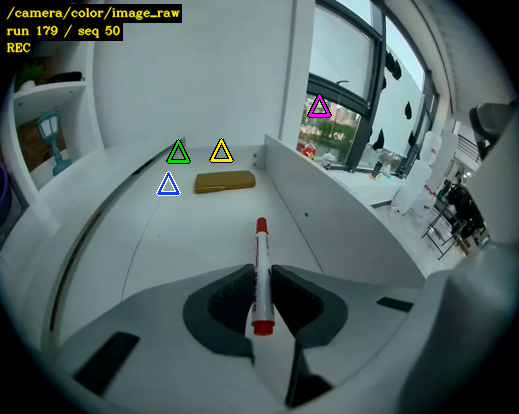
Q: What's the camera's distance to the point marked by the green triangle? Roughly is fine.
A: 29 centimeters or so.
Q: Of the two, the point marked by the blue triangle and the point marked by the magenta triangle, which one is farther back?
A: It's the point marked by the magenta triangle.
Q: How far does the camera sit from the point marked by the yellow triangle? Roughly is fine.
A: It's roughly 33 centimeters from the lens.
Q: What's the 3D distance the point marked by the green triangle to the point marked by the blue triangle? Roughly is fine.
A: Roughly 10 centimeters.
